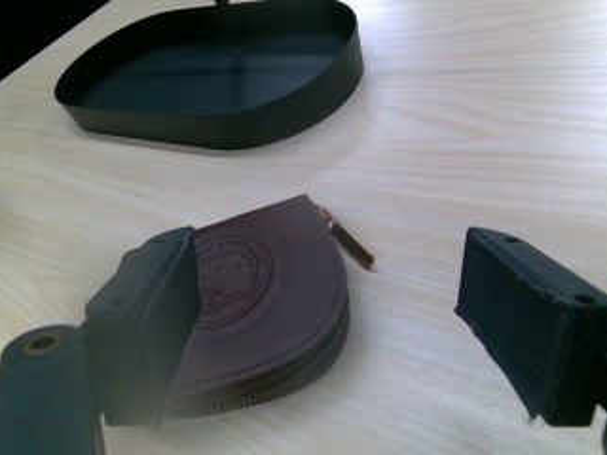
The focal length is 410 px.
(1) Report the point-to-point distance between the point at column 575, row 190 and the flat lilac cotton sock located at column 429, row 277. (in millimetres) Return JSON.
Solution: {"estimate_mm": null}
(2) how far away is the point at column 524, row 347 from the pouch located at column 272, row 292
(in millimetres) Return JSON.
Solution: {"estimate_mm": 104}
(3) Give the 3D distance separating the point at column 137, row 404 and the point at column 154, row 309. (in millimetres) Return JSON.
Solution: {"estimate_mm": 16}
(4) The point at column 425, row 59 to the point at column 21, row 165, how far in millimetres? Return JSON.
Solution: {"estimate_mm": 345}
